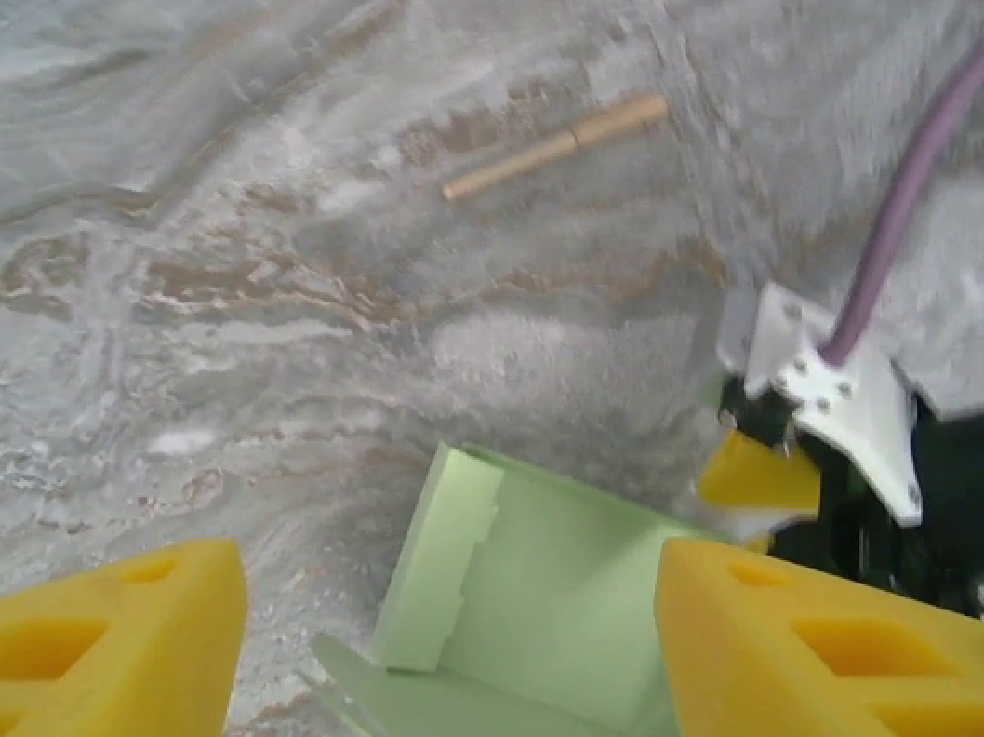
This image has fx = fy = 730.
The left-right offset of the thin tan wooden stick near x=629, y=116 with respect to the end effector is 10.5 centimetres to the right.
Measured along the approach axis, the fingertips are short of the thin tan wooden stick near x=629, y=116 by 36.1 centimetres.
